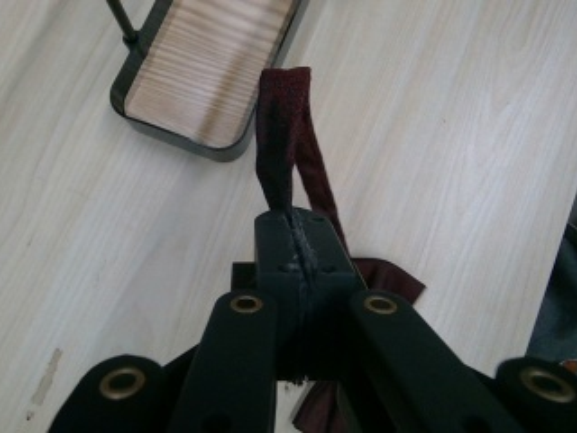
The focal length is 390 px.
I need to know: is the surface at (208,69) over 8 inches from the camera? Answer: Yes
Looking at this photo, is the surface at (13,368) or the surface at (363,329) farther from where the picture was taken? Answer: The surface at (13,368), it's more distant.
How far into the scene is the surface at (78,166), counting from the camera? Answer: Roughly 11 inches from the viewpoint.
